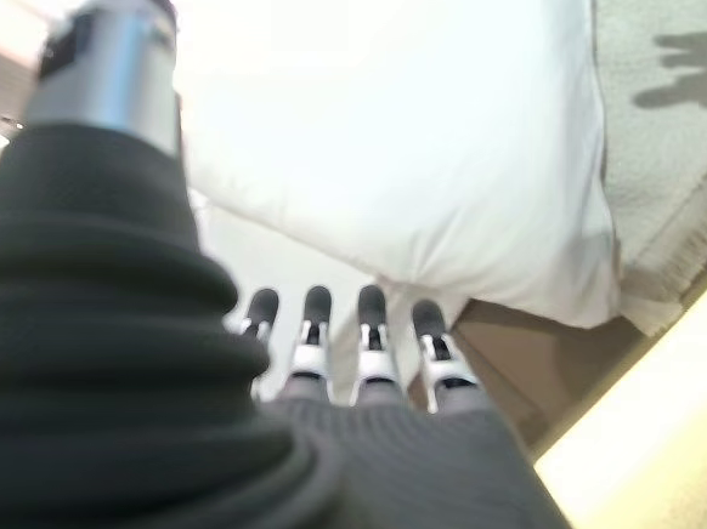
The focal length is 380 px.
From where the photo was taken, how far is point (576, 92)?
398mm

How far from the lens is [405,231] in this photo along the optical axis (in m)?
0.458

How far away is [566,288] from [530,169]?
0.127m

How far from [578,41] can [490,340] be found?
373 millimetres

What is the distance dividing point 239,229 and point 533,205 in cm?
78.7

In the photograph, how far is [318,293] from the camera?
0.160 metres

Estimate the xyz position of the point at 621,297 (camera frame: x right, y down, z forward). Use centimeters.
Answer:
(28.3, 3.4, 44.4)

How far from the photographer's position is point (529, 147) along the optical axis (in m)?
0.400

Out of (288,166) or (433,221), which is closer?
(433,221)

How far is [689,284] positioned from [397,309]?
325 millimetres

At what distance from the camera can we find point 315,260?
0.660m

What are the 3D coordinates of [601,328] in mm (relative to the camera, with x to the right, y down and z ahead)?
(286, 72, 483)

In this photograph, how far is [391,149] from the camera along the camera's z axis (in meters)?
0.489

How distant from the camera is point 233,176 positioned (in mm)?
806

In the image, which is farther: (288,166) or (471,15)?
(288,166)

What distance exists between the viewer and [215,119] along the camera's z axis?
0.923 metres

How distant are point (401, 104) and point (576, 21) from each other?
19.2cm

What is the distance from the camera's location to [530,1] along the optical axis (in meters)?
0.418

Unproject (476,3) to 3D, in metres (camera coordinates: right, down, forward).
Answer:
(0.143, -0.308, 0.451)

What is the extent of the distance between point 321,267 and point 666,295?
432mm
